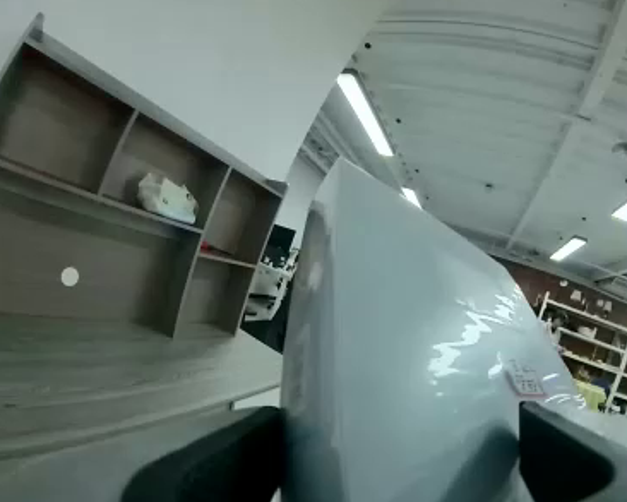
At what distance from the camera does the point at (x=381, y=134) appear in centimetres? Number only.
241

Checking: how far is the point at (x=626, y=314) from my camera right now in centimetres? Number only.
240

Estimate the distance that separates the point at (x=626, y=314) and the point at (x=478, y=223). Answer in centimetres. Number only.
359

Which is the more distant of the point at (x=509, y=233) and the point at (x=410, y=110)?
point at (x=509, y=233)

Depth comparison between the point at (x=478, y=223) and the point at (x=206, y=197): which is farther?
point at (x=478, y=223)

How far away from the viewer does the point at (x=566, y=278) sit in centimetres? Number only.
328

